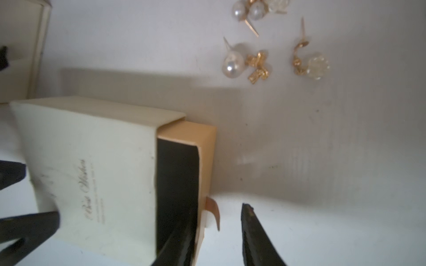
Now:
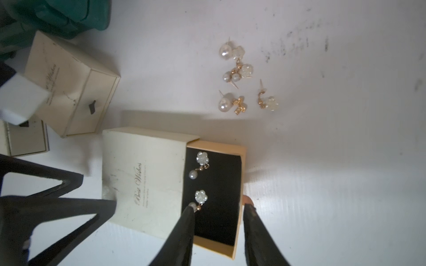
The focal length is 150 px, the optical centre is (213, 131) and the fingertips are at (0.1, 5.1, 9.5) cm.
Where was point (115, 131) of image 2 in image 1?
[32, 105]
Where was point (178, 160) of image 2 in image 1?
[145, 158]
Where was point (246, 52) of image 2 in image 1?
out of view
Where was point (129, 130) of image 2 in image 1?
[61, 103]
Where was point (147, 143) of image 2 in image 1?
[90, 126]
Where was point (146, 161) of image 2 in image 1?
[91, 156]
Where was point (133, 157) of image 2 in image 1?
[70, 150]
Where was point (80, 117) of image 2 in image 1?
out of view
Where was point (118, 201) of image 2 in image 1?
[61, 212]
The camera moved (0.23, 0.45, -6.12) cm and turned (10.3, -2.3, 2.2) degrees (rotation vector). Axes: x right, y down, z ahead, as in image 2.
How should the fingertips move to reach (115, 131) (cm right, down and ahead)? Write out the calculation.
In image 1: (32, 105)
Lens distortion: small
Without the rotation = (32, 105) rotated by (-10.3, 2.3, -2.2) degrees = (48, 139)
Disparity in x = 48 - 115 = -67 px
Pixels from centre = 48 - 213 = -165 px
Depth = (focal length × move right - pixels from centre × move ahead) / disparity = (150 × 0.23 - (-165) × (-6.12)) / (-67) = (34.5 - 1009.8) / (-67) = -975.3 / (-67) = 14.6 cm
Right of the camera = (x - centre x) × depth / focal length = (115 - 213) × 14.6 / 150 = -9.5 cm
Down from the camera = (y - centre y) × depth / focal length = (131 - 131) × 14.6 / 150 = 0.0 cm
From the fingertips = (right, down, depth) - fingertips = (-9.5, 0.0, 14.6) - (0.1, 5.1, 9.5) = (-9.6, -5.1, 5.1) cm
If I closed now, would that point be between the fingertips? no
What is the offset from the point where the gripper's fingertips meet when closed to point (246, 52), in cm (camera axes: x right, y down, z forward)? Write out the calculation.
In image 1: out of view, so can't triangulate
Depth ≈ 14.9 cm
Right of the camera ≈ 3.3 cm
Down from the camera ≈ -7.3 cm
From the fingertips = (right, down, depth) - fingertips = (3.3, -7.3, 14.9) - (0.1, 5.1, 9.5) = (3.2, -12.4, 5.4) cm
If I closed now, would that point be between the fingertips? no
